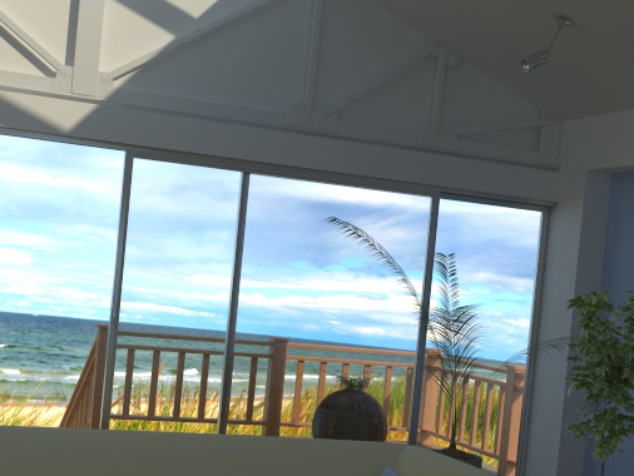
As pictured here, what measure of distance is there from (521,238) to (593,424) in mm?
2398

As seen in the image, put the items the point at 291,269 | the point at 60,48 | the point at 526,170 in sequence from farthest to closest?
1. the point at 526,170
2. the point at 291,269
3. the point at 60,48

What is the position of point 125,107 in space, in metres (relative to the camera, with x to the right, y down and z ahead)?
(-1.12, -0.77, 6.65)

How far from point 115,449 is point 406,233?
11.3 ft

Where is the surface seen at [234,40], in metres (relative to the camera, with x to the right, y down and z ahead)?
(-0.50, -1.20, 6.87)

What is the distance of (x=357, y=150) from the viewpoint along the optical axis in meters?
7.04

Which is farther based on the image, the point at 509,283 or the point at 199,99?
the point at 509,283

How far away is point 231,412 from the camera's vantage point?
682 centimetres

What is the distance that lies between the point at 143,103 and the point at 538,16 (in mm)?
2330

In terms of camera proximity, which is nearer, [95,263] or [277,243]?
[277,243]

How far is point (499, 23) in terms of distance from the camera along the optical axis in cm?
660

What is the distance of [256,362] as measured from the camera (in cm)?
688

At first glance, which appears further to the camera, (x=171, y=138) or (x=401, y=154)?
(x=401, y=154)

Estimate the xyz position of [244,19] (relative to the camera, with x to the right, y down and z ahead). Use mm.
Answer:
(-437, -1330, 6898)

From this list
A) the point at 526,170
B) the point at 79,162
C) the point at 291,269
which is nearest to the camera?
the point at 291,269

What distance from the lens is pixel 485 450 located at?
7.48 metres

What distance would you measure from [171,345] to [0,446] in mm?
2672

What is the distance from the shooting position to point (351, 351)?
7096 millimetres

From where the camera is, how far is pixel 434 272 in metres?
7.35

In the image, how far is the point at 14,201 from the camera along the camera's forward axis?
1281 centimetres

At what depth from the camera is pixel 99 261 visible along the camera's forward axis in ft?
42.8

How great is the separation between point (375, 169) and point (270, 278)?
38.1 inches

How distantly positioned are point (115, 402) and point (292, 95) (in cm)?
217
